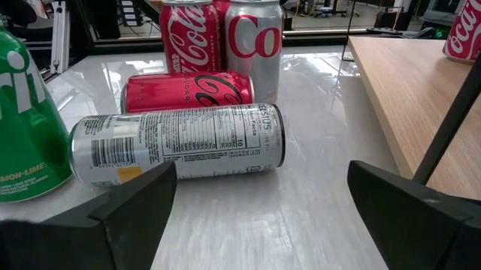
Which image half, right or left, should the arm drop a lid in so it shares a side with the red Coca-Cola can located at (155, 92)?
left
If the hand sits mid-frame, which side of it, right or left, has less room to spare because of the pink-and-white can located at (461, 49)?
right
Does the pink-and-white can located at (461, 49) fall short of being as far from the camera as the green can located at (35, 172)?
no
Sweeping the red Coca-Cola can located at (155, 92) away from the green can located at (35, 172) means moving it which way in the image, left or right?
right
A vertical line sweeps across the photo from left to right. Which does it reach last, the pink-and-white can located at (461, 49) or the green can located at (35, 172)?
the pink-and-white can
